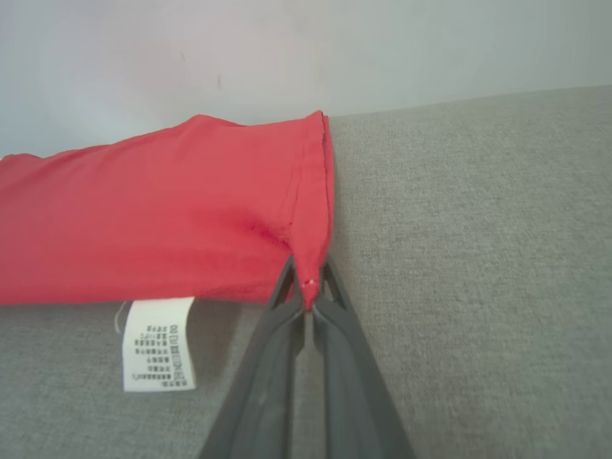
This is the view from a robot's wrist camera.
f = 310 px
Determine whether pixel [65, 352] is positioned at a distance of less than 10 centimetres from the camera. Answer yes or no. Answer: no
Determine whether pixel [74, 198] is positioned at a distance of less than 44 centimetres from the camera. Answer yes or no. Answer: yes
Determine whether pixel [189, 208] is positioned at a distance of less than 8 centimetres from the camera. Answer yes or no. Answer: no
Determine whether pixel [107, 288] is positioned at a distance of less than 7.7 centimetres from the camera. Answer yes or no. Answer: no
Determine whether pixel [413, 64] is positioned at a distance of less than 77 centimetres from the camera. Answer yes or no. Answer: yes
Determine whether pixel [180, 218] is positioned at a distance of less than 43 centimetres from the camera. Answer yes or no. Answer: yes
